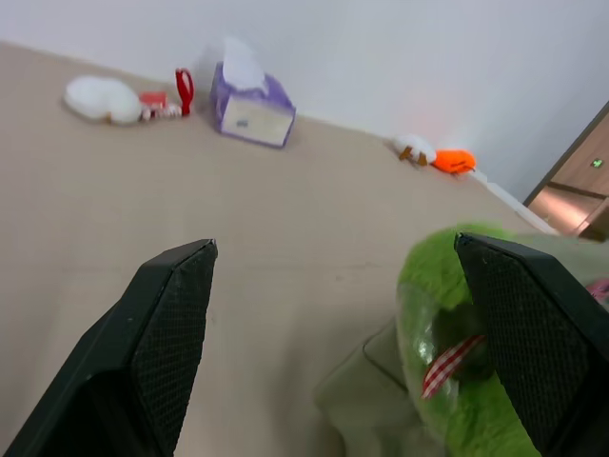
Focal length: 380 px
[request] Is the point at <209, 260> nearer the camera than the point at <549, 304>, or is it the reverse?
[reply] the point at <549, 304>
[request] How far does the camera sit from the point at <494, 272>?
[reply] approximately 3.4 inches
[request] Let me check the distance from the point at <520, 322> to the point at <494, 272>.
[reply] approximately 0.6 inches
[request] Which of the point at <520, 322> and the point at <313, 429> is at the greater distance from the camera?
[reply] the point at <313, 429>
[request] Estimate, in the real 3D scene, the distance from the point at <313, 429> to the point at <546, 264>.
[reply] approximately 6.8 inches
